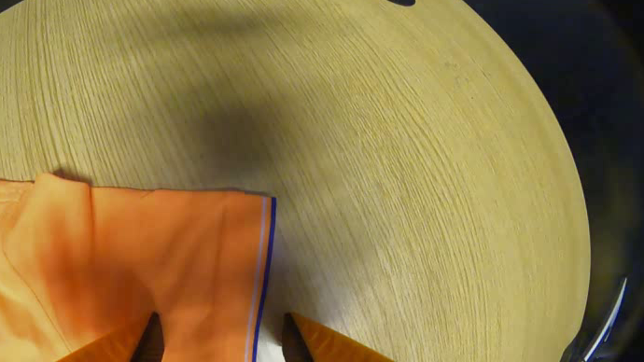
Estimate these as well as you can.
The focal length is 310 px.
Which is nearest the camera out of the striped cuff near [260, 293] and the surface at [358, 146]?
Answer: The striped cuff near [260, 293].
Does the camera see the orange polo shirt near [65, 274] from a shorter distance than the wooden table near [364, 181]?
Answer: Yes.
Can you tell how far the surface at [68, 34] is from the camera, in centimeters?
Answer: About 13.3 cm.
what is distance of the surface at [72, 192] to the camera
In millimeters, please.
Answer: About 113 mm.
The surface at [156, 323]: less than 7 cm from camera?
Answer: No.
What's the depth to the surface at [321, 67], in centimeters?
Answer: About 18.2 cm.
